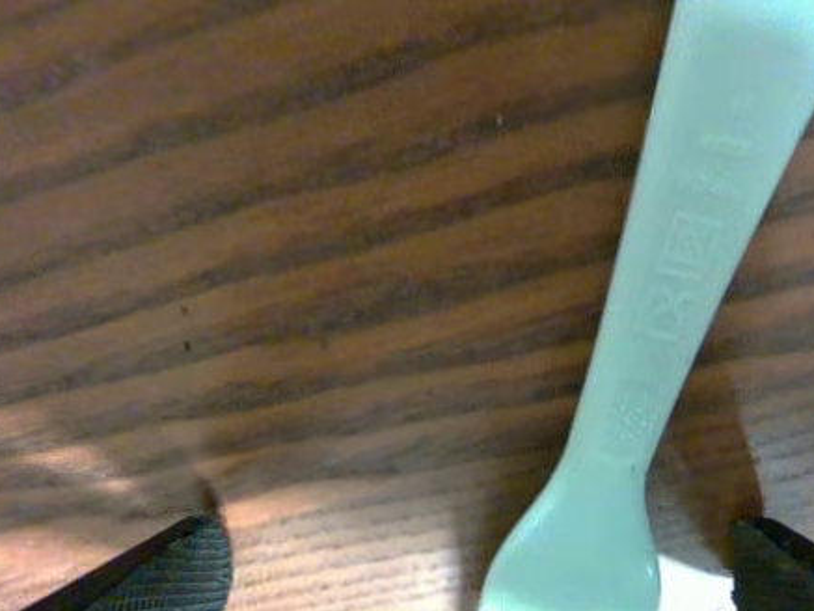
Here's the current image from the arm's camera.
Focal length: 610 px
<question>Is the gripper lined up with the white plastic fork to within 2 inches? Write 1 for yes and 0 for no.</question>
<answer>0</answer>
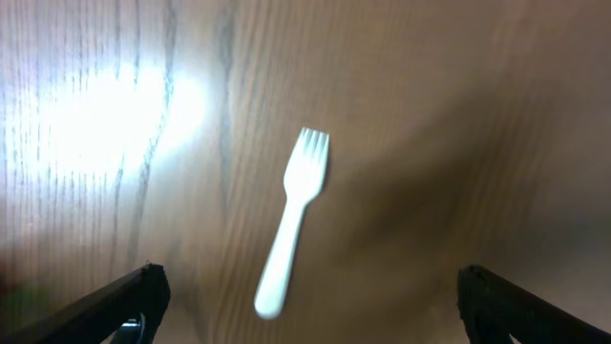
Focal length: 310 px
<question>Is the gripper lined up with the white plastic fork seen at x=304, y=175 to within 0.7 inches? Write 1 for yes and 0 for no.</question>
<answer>0</answer>
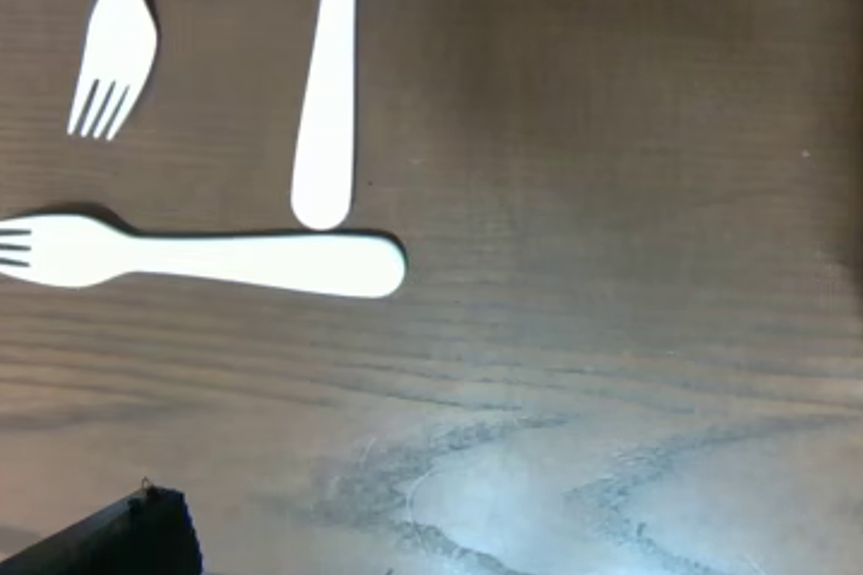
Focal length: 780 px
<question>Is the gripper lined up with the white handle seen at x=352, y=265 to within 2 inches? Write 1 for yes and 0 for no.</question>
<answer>0</answer>
